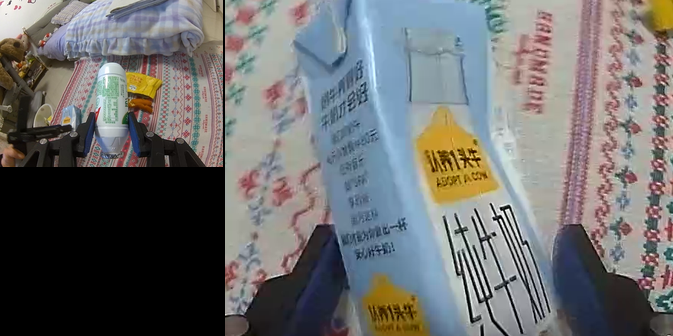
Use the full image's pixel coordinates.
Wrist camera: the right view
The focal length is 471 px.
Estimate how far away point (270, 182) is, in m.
0.133
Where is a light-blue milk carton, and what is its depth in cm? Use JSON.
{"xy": [421, 180], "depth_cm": 9.7}
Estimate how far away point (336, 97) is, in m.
0.104
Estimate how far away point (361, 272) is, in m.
0.099
